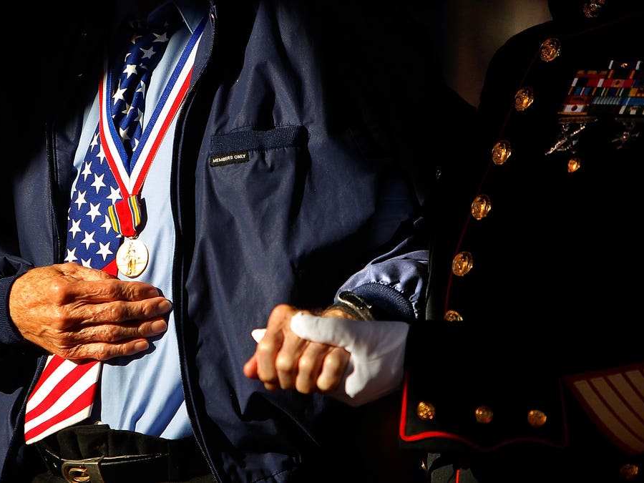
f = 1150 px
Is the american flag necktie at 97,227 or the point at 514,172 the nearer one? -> The point at 514,172.
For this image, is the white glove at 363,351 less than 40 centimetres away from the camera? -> No.
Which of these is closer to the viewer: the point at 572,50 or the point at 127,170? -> The point at 572,50.
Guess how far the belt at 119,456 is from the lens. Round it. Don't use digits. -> One hundred twenty-five centimetres.
